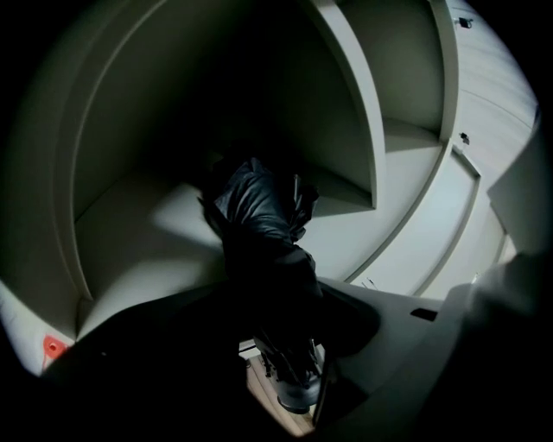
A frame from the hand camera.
Of pixel (321, 272) and pixel (324, 190), which one is farther from the camera? Answer in a sentence. Between pixel (324, 190) and pixel (321, 272), the greater distance from the camera belongs to pixel (324, 190).
Checking: how far is pixel (304, 243) from my camera right now? A rough figure will do. Answer in a sentence. The distance between the lens and pixel (304, 243) is 25 centimeters.
Depth reading at pixel (391, 224)? A rough figure will do. Answer in a sentence. The camera's distance to pixel (391, 224) comes out to 16 centimeters.
What distance is there between pixel (321, 272) and pixel (391, 224)? A rough figure will do. Answer in a sentence. The straight-line distance between pixel (321, 272) and pixel (391, 224) is 14 centimeters.
